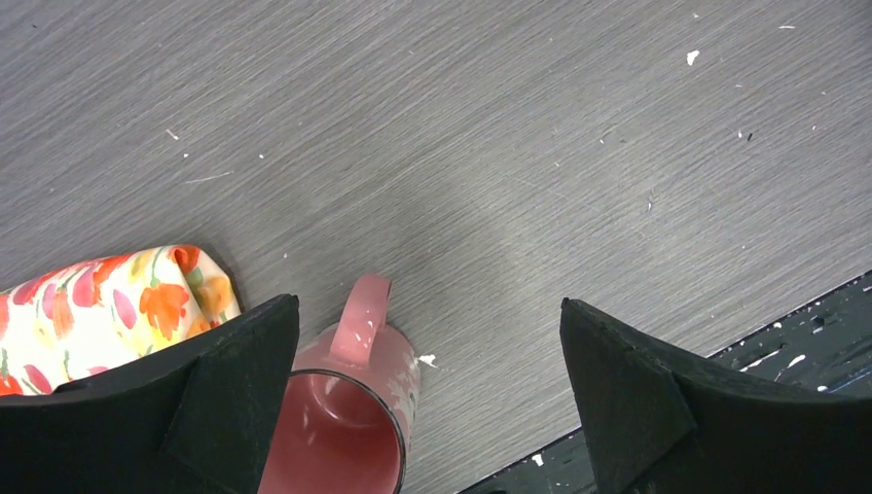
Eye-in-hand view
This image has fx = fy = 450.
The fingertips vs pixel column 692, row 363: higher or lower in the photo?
The fingertips are higher in the photo.
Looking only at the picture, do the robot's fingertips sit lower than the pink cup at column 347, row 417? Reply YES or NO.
NO.
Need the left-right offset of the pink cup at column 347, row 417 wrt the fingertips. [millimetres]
Around 61 millimetres left.
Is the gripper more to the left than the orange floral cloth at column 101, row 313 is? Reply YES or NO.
NO
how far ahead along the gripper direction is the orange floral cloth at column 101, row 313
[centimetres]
6.8 centimetres.
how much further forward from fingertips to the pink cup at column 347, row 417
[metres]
Estimated 0.031 metres.
